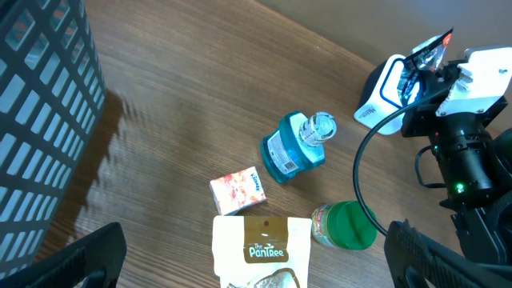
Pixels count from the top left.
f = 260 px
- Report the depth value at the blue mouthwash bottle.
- roughly 31.9 cm
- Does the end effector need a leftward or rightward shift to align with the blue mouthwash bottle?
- right
